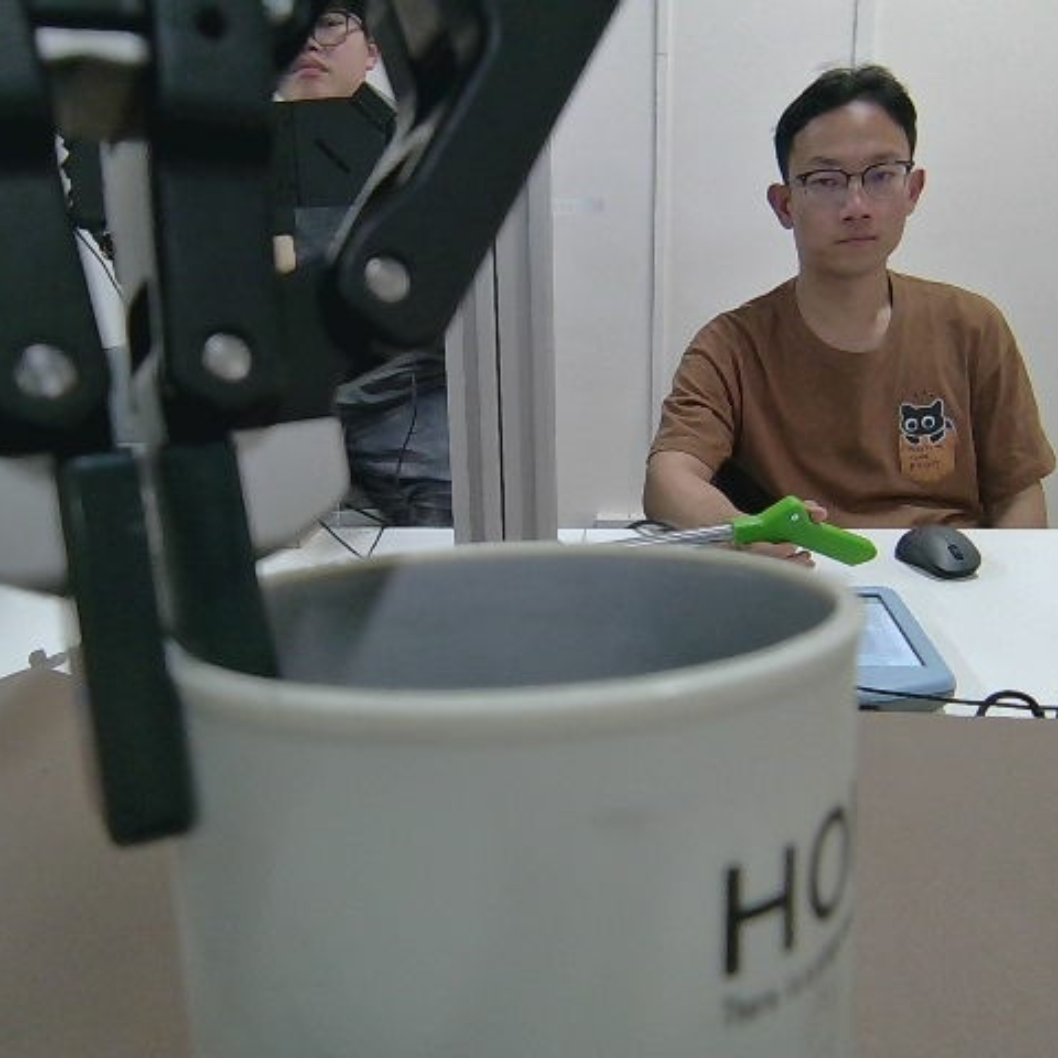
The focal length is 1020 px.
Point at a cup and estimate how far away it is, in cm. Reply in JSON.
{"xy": [527, 814], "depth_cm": 9.5}
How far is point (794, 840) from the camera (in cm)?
10.5
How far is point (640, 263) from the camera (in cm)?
239.8
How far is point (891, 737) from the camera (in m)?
0.613
